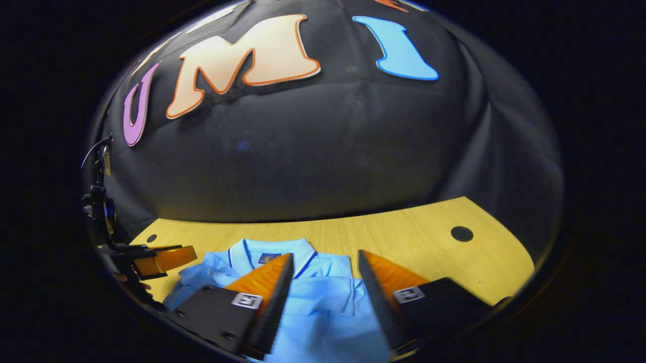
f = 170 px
(1) Guess how far the surface at (427,195) is from the lens. [metres] Format: JSON
Solution: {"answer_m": 0.365}
(2) I'm trying to figure out if the surface at (455,174) or the surface at (408,277) is closer to the camera. Which? Format: JSON
Solution: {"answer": "surface at (408,277)"}
(3) 0.4 m — is the surface at (276,126) closer than that to the camera? Format: JSON
Solution: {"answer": true}
(4) Depth estimate for the surface at (411,107), please. [metres] Format: JSON
Solution: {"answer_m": 0.261}
(5) Depth to the surface at (244,120), please. [metres] Format: JSON
Solution: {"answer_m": 0.249}
(6) How far does the camera sit from the surface at (276,273)? [metres] Format: JSON
Solution: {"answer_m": 0.111}
